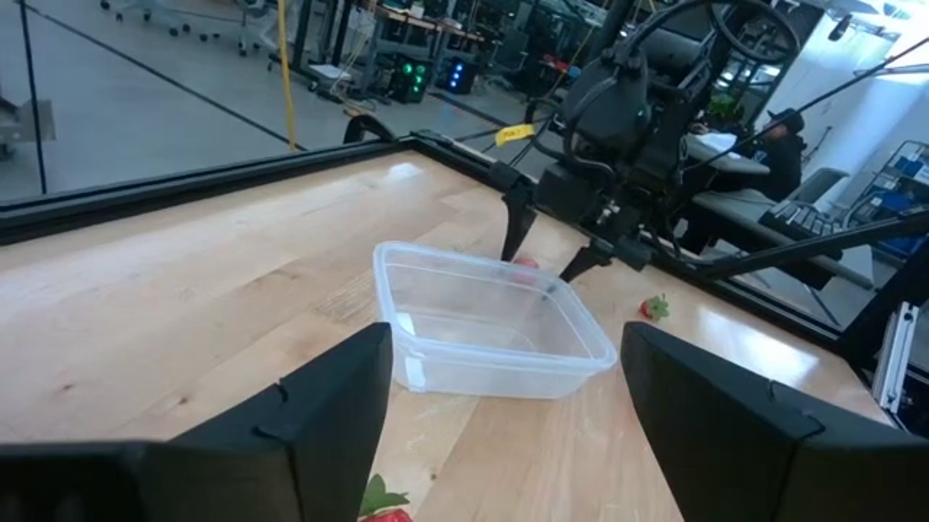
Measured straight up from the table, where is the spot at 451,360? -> approximately 38 mm
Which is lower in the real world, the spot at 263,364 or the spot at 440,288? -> the spot at 263,364
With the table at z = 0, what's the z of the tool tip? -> approximately 163 mm
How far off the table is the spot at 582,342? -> approximately 42 mm
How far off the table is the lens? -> approximately 226 mm
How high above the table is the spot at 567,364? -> approximately 48 mm
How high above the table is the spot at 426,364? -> approximately 30 mm
